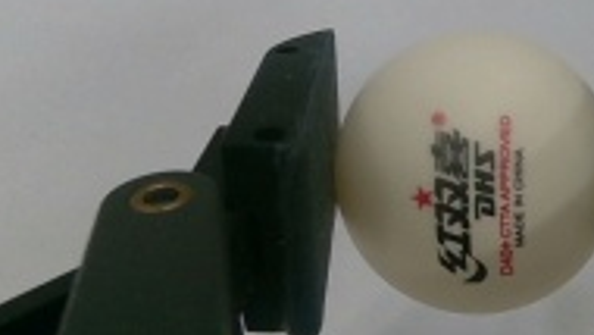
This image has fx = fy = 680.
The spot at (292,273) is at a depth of 8.8 cm.
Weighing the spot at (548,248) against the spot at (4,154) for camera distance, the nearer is the spot at (548,248).
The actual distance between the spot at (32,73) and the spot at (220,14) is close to 5.4 cm.
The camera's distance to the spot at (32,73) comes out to 20.3 cm.
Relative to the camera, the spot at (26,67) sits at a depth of 20.3 cm.
